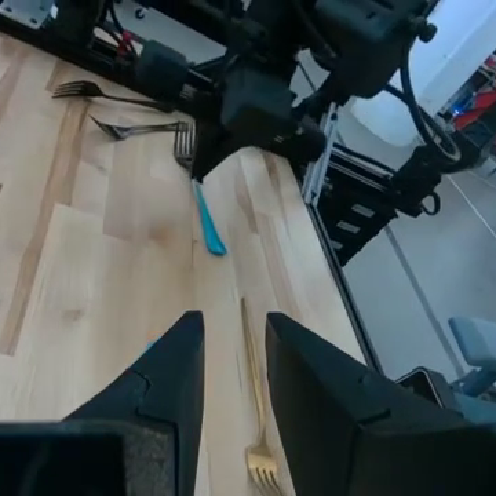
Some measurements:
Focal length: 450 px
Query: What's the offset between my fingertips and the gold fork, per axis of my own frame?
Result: Reaching the gold fork means the fingers travel 3.4 centimetres to the right, 18.2 centimetres down and 14.0 centimetres forward.
